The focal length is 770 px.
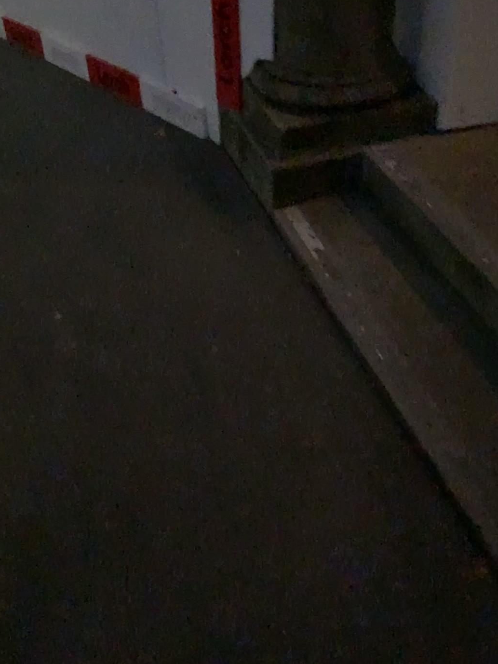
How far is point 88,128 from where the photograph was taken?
3.39 metres

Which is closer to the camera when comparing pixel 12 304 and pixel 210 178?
pixel 12 304

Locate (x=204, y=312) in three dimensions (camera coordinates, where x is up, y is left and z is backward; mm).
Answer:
(58, 134, -2271)

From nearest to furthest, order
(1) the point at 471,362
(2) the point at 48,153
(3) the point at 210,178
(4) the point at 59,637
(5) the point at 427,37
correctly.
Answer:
(4) the point at 59,637, (1) the point at 471,362, (5) the point at 427,37, (3) the point at 210,178, (2) the point at 48,153

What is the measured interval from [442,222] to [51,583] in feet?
4.59

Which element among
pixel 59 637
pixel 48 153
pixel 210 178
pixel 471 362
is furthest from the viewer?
pixel 48 153

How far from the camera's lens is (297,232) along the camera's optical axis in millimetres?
2499

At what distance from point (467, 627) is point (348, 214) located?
1.43 metres

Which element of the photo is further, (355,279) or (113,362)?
(355,279)

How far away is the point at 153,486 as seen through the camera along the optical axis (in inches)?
69.9

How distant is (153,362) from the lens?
2109 mm

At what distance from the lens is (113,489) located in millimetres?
1774

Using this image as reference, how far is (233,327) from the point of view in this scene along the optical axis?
221cm

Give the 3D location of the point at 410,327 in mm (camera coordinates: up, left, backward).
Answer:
(15, -438, -2105)

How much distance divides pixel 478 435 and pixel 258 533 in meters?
0.55

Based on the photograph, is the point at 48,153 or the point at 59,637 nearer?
the point at 59,637

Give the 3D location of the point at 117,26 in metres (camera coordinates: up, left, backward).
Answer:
(1.41, 0.61, -3.42)

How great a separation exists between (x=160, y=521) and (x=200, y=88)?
1976mm

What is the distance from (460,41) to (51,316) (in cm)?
156

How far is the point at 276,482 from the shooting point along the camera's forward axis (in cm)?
177

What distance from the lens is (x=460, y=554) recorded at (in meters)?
1.59

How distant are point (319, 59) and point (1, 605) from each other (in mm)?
1869

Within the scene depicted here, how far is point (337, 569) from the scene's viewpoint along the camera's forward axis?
1591 millimetres
